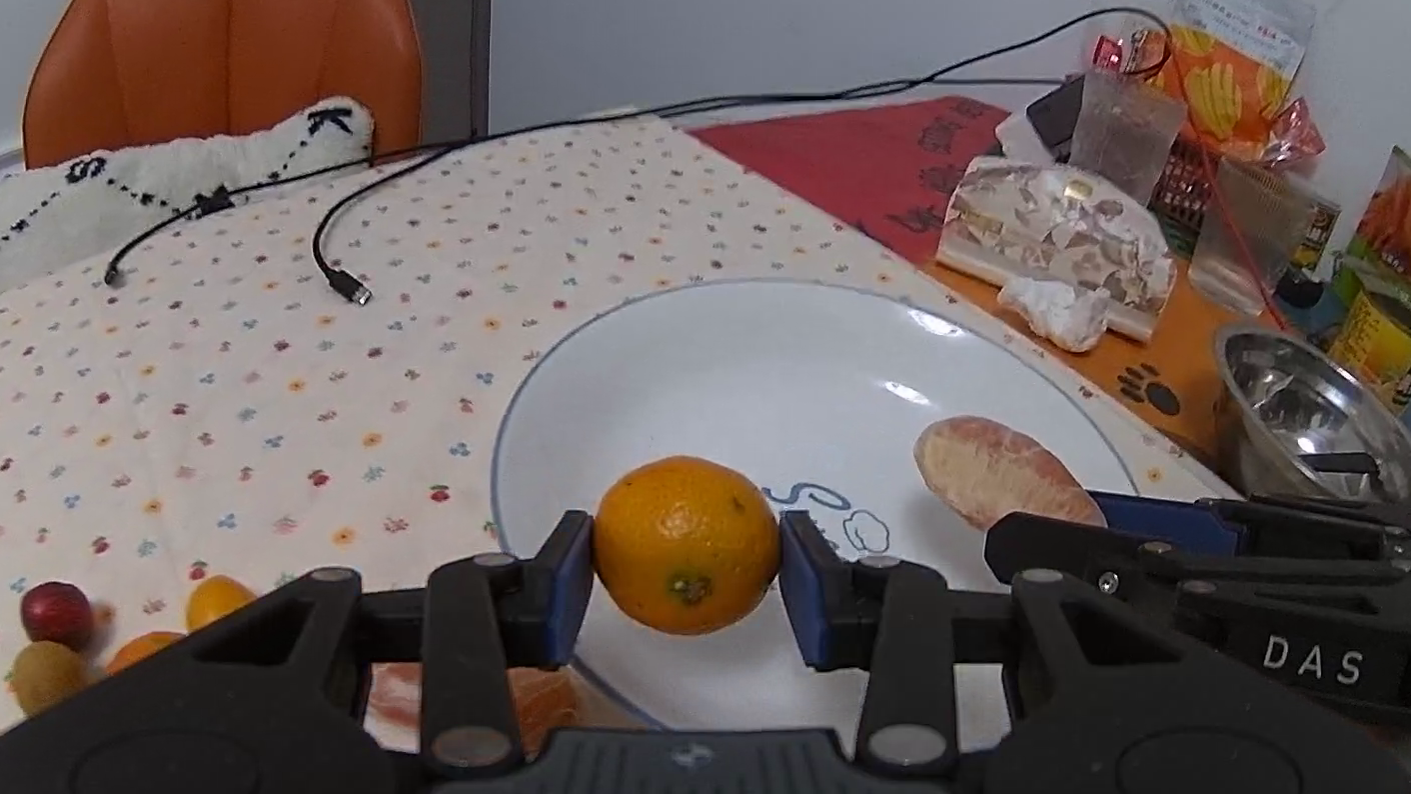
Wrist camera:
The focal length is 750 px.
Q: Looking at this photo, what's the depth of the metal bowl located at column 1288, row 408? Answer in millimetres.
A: 302 mm or so.
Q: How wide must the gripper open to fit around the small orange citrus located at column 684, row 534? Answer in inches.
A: The small orange citrus located at column 684, row 534: about 1.4 in.
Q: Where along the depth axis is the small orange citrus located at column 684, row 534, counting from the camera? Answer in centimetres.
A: About 13.6 cm.
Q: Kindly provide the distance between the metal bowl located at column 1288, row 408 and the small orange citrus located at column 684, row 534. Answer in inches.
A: Around 14.2 in.
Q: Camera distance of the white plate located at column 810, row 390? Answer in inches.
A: The white plate located at column 810, row 390 sits about 11.1 in away.
